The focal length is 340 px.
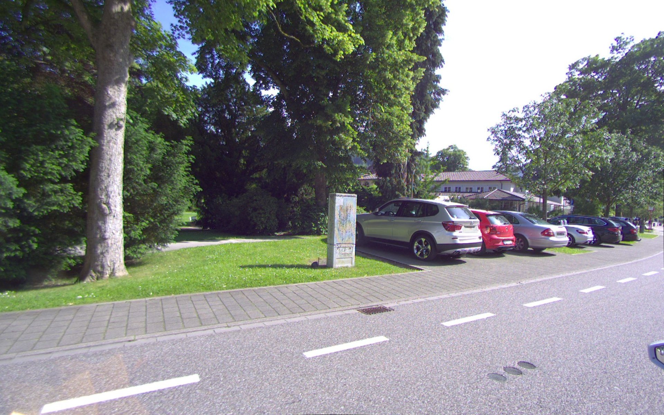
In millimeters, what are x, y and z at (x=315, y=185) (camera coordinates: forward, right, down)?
(19678, -1115, -1342)

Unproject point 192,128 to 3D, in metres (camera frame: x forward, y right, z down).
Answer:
(23.98, -9.98, -5.53)

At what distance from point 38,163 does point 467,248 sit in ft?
31.3

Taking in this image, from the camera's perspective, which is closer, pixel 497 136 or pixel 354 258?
pixel 354 258

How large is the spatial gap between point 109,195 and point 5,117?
10.1 ft

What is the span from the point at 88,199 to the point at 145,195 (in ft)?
6.30

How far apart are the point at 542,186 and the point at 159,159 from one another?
14912mm

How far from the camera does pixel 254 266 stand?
287 inches

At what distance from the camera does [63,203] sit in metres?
6.21

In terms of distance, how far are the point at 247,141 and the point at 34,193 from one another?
22.9 metres

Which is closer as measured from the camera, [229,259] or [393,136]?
[229,259]

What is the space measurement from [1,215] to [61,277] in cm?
237

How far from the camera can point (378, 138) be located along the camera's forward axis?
1801 cm

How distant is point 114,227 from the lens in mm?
6780

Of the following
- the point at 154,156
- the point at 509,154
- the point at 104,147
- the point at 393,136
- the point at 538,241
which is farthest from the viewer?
the point at 393,136

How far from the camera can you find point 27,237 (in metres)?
6.45

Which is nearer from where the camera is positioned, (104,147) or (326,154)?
(104,147)

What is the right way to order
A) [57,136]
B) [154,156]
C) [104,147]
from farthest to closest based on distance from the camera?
[154,156]
[104,147]
[57,136]

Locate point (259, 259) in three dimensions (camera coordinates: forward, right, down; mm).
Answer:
(8094, -1774, 1138)

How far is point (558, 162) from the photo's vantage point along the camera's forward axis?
45.5 feet

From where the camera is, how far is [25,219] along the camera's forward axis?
22.6ft

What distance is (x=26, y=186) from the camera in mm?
5917

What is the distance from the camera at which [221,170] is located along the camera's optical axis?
26.0 metres
